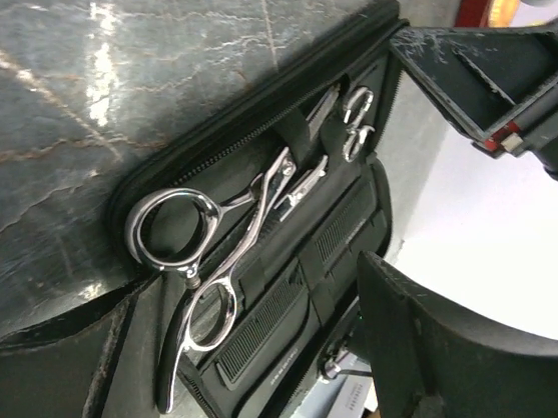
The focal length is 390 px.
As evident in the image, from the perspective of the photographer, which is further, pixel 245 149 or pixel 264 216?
pixel 264 216

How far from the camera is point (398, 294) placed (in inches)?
4.01

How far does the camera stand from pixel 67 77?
0.303ft

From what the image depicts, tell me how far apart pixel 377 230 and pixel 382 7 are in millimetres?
178

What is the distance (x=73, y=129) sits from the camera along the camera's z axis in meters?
0.099

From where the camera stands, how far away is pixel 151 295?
11.0 centimetres

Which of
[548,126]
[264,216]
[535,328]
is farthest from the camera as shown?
[535,328]

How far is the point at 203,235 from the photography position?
0.139m

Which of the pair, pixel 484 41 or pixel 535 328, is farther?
pixel 535 328

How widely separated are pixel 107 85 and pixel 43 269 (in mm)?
54

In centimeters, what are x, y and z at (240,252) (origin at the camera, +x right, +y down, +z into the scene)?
(-1.6, 1.9, 16.8)

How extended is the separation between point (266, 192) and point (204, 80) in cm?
5.8

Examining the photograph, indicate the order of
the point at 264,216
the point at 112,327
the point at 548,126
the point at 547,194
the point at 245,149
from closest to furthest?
the point at 112,327 → the point at 245,149 → the point at 264,216 → the point at 548,126 → the point at 547,194

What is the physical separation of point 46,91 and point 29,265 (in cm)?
4.7

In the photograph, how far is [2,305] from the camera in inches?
4.01

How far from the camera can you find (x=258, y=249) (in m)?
0.198

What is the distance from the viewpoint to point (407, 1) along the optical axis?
26.9 centimetres

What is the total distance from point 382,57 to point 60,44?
0.185 m

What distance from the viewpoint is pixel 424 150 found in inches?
22.97

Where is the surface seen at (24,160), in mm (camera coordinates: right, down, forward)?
(-60, -12, 92)

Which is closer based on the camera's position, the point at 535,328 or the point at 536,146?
the point at 536,146

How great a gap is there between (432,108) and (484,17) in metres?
0.128

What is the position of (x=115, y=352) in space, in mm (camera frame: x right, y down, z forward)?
(-36, 32, 85)
